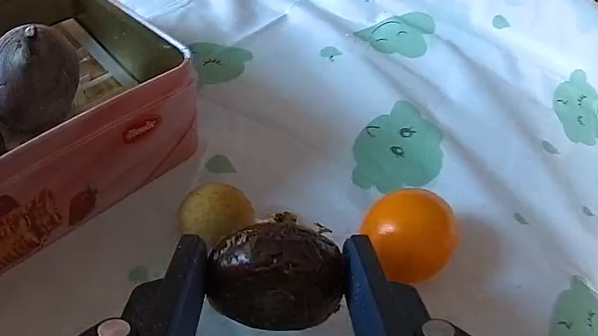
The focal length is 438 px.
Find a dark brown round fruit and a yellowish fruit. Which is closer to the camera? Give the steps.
Dark brown round fruit: at (276, 285), depth ~ 10.4 cm
Yellowish fruit: at (216, 210), depth ~ 14.8 cm
Compare the depths: 10.4 < 14.8
Closer: dark brown round fruit
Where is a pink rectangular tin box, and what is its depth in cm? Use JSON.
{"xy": [97, 142], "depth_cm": 14.8}
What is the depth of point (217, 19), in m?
0.287
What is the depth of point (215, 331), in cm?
13.5
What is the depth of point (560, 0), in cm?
27.3
